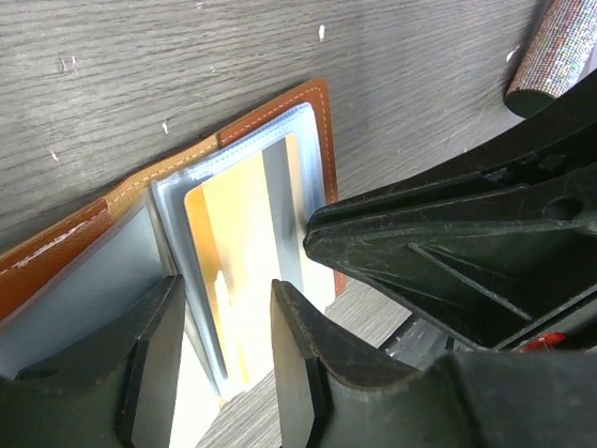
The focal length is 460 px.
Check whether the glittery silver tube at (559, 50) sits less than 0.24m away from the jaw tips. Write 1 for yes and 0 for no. 0
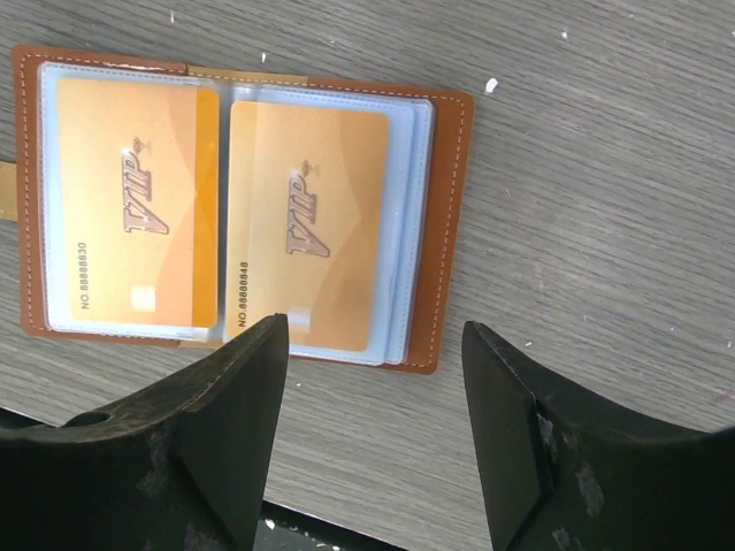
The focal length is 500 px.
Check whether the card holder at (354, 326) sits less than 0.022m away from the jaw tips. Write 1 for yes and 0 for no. 0
